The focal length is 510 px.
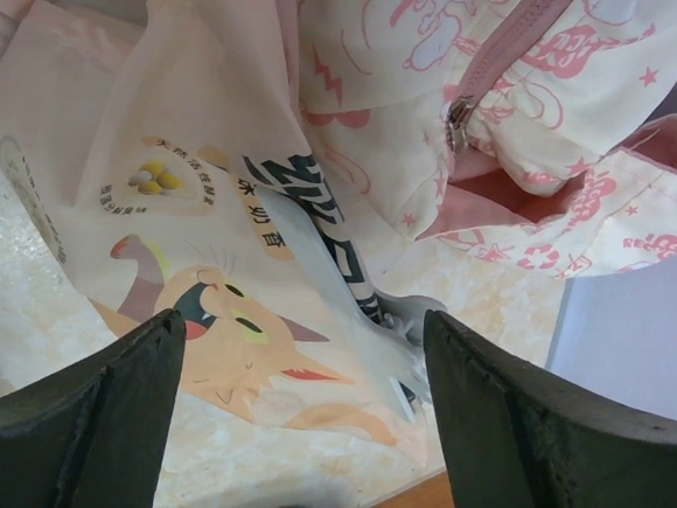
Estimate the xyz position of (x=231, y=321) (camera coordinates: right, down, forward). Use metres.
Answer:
(-0.046, 0.029, 0.211)

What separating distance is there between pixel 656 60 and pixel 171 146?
20.1 centimetres

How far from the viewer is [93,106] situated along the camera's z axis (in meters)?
0.15

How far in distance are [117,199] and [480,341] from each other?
0.12 metres

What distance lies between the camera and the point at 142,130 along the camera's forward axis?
0.14 metres

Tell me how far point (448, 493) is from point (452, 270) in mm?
321

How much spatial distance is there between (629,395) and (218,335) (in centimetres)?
45.1

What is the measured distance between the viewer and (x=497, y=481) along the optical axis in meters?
0.10

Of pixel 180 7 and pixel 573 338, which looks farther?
pixel 573 338

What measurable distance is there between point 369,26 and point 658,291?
1.210 feet

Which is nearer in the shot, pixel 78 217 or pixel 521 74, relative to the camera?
pixel 78 217

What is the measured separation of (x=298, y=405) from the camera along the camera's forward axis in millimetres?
252

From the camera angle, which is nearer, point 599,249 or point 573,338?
point 599,249

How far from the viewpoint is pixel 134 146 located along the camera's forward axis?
14.5cm

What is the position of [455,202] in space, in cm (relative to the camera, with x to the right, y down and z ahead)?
(6.0, -2.7, 26.6)

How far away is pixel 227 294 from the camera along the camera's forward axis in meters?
0.20

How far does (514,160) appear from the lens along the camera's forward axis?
10.67 inches

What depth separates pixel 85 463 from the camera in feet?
0.26

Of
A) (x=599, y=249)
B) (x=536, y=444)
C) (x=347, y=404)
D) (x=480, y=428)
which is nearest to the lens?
(x=536, y=444)

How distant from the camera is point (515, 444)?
0.288ft

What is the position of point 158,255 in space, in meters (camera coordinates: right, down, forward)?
(-0.067, 0.000, 0.182)

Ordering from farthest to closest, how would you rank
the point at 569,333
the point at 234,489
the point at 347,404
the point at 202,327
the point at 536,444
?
the point at 569,333
the point at 234,489
the point at 347,404
the point at 202,327
the point at 536,444

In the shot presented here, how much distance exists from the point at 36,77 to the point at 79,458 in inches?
5.80
